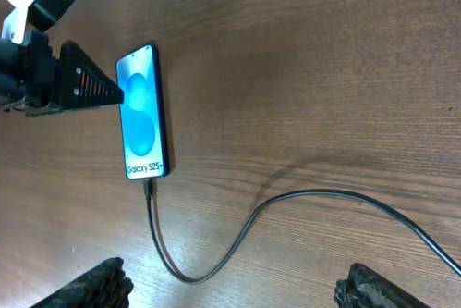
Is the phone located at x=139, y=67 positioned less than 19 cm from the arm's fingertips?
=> nope
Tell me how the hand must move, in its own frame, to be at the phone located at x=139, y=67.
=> left: 12.3 cm, up: 2.7 cm, forward: 31.2 cm
